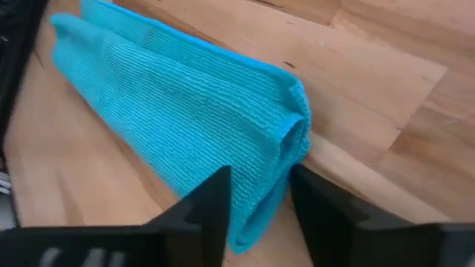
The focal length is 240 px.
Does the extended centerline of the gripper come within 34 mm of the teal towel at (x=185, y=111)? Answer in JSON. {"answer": false}
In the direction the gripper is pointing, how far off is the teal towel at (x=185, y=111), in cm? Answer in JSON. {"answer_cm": 2.7}
